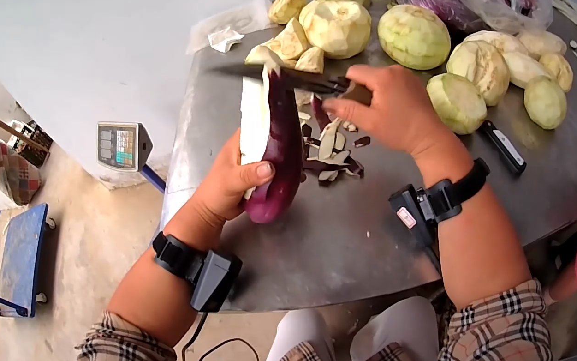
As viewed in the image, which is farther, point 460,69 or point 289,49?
point 289,49

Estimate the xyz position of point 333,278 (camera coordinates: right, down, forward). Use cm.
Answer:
(5.2, 11.1, 30.7)

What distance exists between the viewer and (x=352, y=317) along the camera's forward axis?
0.971 m

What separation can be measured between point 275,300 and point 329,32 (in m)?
0.427

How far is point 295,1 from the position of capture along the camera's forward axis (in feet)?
1.812

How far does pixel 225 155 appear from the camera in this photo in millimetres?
290

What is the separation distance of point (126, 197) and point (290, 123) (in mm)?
1544

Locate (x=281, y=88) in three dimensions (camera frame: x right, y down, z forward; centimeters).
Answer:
(-0.6, -8.2, 24.5)

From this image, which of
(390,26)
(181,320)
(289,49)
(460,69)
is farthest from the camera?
(289,49)

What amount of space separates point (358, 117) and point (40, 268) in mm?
2033

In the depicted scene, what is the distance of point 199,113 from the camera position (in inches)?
19.55

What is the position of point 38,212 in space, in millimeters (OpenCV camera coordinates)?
(-1702, 266, 1367)

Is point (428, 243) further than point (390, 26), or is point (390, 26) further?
point (390, 26)

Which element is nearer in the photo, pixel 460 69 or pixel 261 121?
pixel 261 121

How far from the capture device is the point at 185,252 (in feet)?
0.900

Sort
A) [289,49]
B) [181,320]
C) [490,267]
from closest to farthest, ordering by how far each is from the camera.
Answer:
[490,267] → [181,320] → [289,49]

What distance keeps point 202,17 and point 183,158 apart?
60.0cm

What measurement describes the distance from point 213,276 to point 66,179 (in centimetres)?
218.2

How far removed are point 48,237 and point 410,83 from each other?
2.112 meters

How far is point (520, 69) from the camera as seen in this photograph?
1.198 feet

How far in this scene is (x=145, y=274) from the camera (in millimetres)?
262

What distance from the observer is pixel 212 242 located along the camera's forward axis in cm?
30.4

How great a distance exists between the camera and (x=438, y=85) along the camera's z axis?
0.349 m
